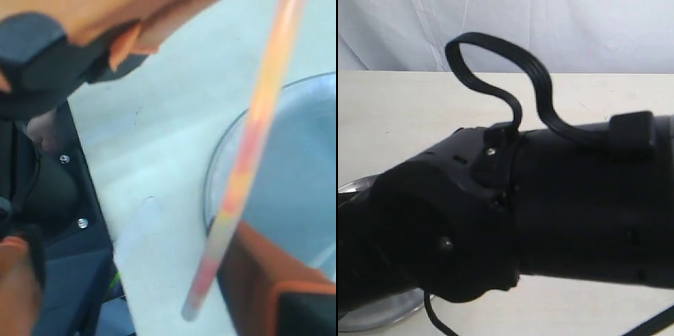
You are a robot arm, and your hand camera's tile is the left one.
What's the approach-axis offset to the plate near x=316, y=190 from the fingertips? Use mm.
167 mm
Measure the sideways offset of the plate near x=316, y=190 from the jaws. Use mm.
164 mm right
